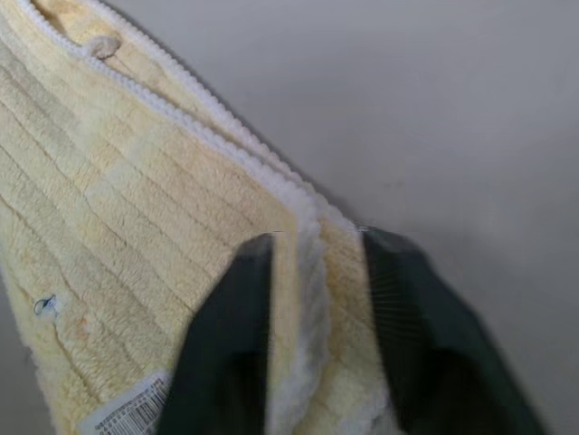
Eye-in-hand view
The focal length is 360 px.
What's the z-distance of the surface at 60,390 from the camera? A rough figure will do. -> approximately 13 centimetres
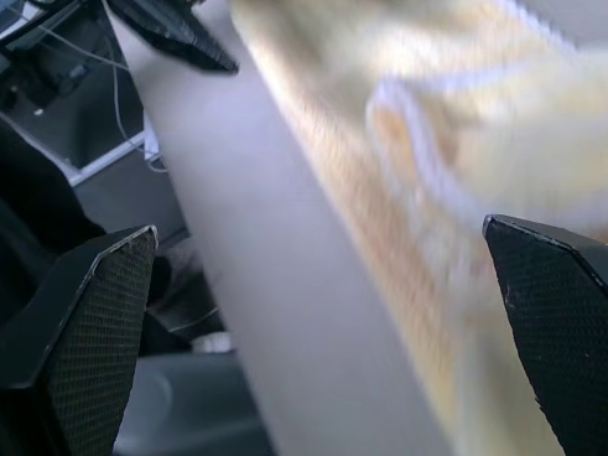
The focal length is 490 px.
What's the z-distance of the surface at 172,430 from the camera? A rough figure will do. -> approximately 39 centimetres
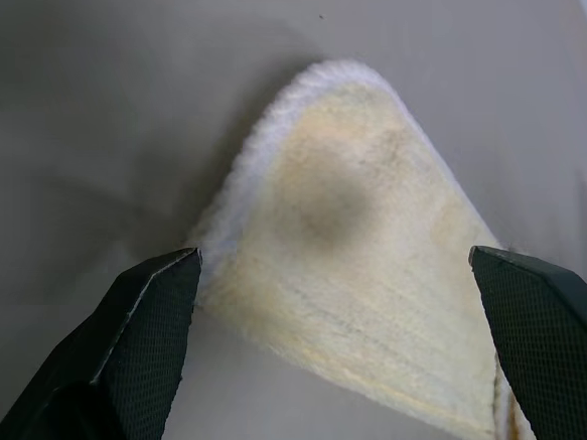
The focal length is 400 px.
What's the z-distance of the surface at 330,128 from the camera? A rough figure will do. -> approximately 15 centimetres
